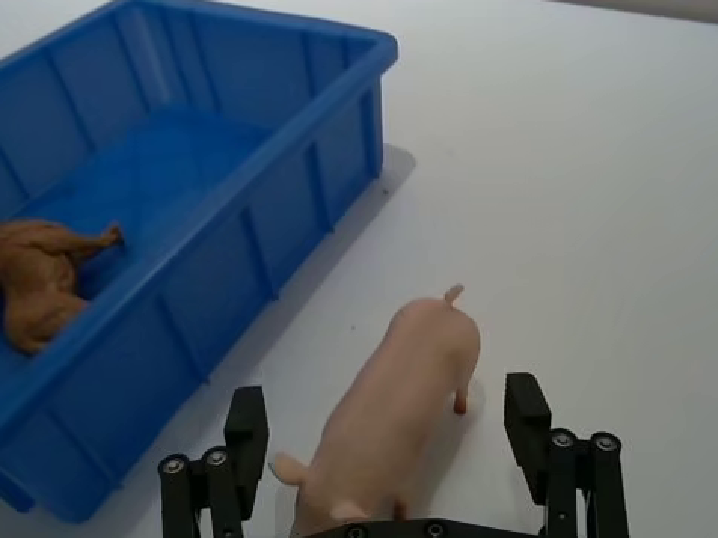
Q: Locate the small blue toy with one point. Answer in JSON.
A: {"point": null}
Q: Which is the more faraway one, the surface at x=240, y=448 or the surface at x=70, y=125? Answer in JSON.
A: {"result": "surface at x=70, y=125"}
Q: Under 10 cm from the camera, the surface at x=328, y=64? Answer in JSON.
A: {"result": false}
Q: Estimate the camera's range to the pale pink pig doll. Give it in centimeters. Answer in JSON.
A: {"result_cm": 16.8}
